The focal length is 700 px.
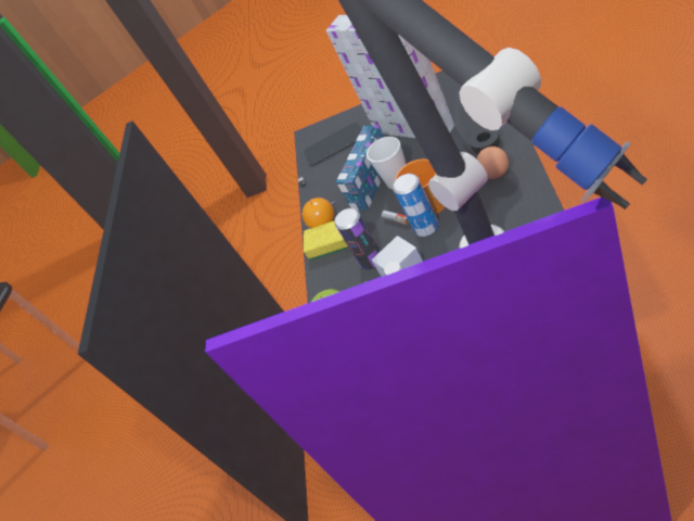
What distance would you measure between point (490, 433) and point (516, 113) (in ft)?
1.952

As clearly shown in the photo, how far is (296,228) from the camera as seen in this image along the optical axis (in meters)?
2.790

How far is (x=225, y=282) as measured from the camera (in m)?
1.997

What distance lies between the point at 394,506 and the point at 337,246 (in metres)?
0.533

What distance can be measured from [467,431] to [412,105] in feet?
1.801

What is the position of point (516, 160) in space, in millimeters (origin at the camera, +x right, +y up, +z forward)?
(356, 211, 1460)

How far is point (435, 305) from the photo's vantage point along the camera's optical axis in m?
0.939

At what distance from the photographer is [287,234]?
9.139 ft

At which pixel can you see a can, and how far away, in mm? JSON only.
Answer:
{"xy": [415, 205], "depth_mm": 1357}

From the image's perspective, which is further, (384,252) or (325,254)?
(325,254)

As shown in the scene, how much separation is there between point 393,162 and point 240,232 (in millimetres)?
1531

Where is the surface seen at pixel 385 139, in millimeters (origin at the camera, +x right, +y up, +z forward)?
(84, 264, 1527)

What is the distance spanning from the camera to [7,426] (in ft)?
7.979

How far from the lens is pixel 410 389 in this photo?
42.33 inches

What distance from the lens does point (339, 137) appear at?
1.748 meters

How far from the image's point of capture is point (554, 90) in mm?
2698

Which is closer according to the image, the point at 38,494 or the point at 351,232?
the point at 351,232

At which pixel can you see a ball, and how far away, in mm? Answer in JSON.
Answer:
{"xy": [493, 162], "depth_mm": 1402}

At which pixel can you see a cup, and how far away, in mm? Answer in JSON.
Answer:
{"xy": [388, 165], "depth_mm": 1490}

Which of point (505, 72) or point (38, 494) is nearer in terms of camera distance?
point (505, 72)
